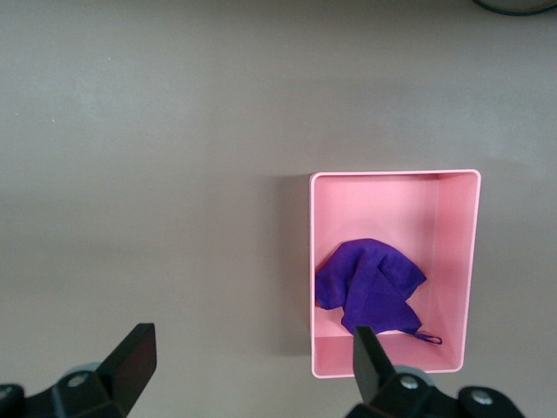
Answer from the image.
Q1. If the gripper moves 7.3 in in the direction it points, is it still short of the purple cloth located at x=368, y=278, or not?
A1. Yes.

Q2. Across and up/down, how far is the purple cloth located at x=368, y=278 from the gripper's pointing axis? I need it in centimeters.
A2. right by 16.3, down by 10.1

